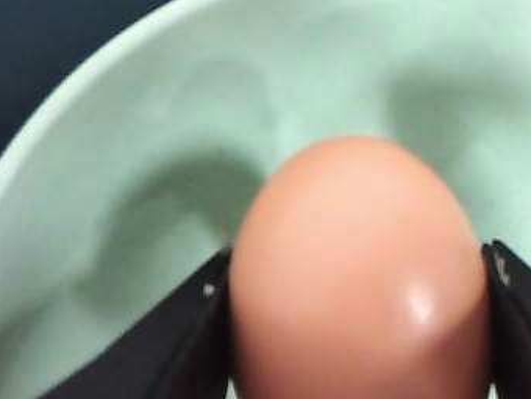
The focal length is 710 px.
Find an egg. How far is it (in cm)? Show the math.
Position in the image: (358, 293)
Edge pixels: (231, 305), (486, 305)
Size in the image = 486 - 231 = 255 px
Physical size ≈ 3.7 cm
Distance from the camera = focal length × physical size / size in the image = 710 × 3.7 / 255 = 10.3 cm
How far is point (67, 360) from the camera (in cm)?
12.4
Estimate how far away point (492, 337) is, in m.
0.11
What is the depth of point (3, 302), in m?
0.11
